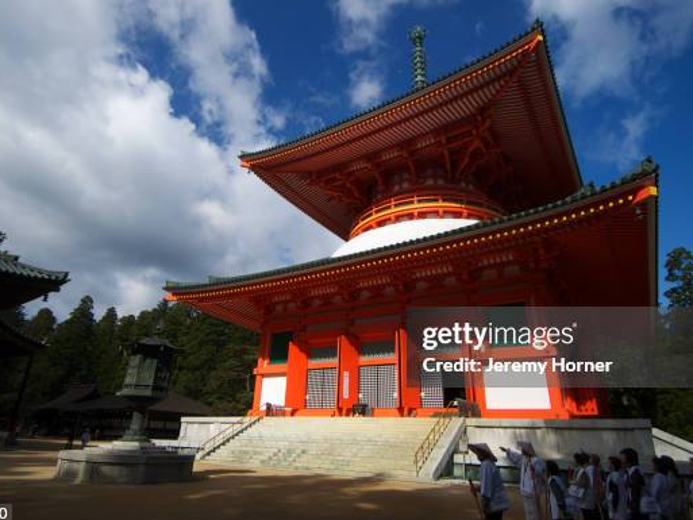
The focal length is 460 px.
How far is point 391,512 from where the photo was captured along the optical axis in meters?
6.95

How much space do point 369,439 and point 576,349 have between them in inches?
377

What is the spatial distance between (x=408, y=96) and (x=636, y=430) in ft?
40.5

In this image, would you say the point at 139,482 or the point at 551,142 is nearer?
the point at 139,482

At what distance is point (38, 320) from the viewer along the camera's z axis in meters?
61.6

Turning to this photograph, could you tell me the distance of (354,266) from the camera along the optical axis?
15371 millimetres

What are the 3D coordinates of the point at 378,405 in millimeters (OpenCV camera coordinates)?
(1114, 5063, 15919)

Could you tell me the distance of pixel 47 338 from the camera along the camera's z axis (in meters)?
58.1

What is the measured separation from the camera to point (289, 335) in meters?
19.0

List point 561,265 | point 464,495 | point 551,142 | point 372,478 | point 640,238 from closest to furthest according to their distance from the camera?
point 464,495, point 372,478, point 640,238, point 561,265, point 551,142

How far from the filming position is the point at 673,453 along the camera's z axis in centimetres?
1099

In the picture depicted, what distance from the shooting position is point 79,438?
118ft

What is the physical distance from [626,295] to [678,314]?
80.8ft

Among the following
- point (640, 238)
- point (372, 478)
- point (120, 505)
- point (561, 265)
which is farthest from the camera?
point (561, 265)

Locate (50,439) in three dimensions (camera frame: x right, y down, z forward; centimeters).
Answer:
(-2275, 1380, 3444)

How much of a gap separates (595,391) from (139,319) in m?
60.9

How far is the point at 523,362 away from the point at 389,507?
7780 millimetres

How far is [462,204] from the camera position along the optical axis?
1870 cm

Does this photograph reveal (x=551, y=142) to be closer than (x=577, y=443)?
No

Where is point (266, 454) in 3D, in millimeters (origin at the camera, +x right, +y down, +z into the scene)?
(-2383, 5790, 13556)

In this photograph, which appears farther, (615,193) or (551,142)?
(551,142)

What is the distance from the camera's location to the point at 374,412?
52.0 feet

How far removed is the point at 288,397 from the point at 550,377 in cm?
947
